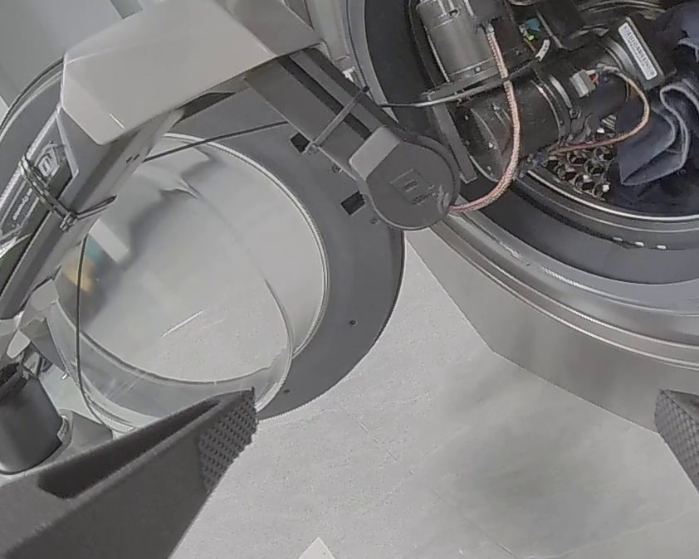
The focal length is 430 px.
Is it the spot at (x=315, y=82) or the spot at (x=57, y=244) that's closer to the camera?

spot at (x=315, y=82)

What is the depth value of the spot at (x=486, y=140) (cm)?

24.2

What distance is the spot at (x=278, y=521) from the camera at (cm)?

77.2

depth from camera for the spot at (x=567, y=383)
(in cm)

55.3

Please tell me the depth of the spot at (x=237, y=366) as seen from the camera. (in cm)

53.1

